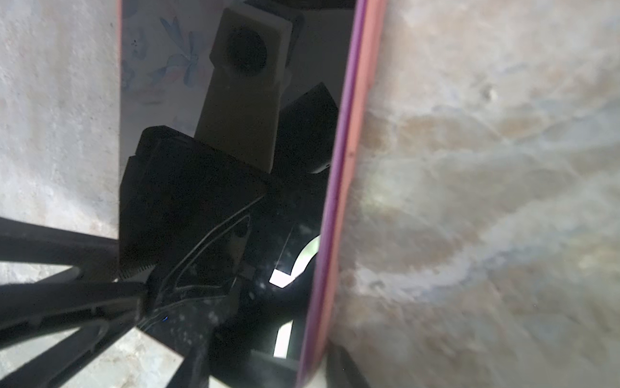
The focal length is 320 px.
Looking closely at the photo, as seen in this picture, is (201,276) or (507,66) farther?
(201,276)

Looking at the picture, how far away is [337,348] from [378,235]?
3.1cm

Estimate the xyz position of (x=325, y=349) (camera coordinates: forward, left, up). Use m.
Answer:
(0.099, -0.004, -0.043)

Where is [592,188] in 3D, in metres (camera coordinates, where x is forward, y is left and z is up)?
(0.070, -0.053, 0.001)

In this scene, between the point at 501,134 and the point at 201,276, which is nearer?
the point at 501,134

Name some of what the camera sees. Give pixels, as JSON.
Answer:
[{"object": "phone", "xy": [229, 42]}]

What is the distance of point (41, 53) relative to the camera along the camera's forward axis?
0.398 feet

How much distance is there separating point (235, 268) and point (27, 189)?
0.136m

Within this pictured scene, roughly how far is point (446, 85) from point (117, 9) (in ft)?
0.349

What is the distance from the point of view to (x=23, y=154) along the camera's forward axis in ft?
0.466

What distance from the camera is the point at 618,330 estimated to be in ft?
0.242

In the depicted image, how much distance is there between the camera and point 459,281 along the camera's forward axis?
0.083 meters

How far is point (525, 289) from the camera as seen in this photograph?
0.078 meters

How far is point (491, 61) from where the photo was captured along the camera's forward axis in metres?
0.070

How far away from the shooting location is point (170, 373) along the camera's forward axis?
13.3 cm

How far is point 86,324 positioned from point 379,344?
0.266 ft

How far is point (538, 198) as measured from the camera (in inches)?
2.88
